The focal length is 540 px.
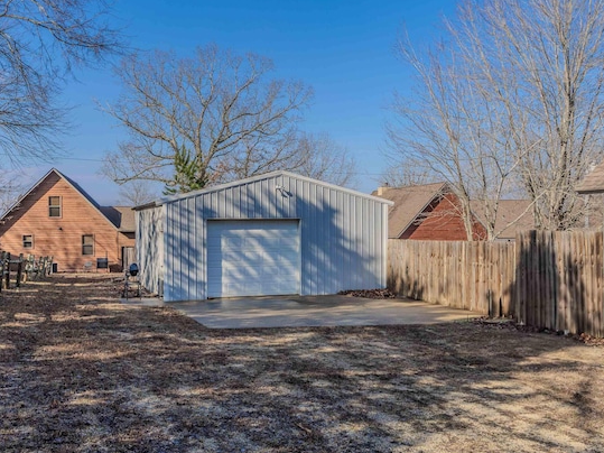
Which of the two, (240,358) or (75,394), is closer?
(75,394)

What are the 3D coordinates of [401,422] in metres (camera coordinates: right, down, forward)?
(0.86, 1.69, 4.67)

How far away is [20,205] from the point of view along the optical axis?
3116cm

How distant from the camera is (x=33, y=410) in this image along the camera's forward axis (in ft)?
15.6

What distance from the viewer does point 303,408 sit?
501 cm

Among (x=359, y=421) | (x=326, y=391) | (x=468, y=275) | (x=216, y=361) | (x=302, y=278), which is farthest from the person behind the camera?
(x=302, y=278)

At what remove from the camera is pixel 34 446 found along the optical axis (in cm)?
395

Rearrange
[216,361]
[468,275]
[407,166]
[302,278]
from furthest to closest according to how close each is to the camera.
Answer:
1. [407,166]
2. [302,278]
3. [468,275]
4. [216,361]

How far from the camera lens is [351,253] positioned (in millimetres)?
15612

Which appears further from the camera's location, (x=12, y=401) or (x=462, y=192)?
(x=462, y=192)

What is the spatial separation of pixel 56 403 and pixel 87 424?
2.44 ft

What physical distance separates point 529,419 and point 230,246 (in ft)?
34.6

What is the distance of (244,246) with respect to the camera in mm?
14691

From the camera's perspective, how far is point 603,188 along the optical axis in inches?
322

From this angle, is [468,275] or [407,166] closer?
[468,275]

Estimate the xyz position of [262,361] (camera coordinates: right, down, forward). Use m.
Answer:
(-0.51, 1.74, 6.95)

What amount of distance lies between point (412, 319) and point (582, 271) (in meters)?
3.31

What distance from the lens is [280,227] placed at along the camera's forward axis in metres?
15.0

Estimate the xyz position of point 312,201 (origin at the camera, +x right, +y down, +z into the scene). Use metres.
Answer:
(0.28, -0.71, 15.25)

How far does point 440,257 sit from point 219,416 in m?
9.67

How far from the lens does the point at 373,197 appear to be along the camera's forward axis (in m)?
15.9

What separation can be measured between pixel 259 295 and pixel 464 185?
6.90 metres

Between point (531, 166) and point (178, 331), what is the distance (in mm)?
10457
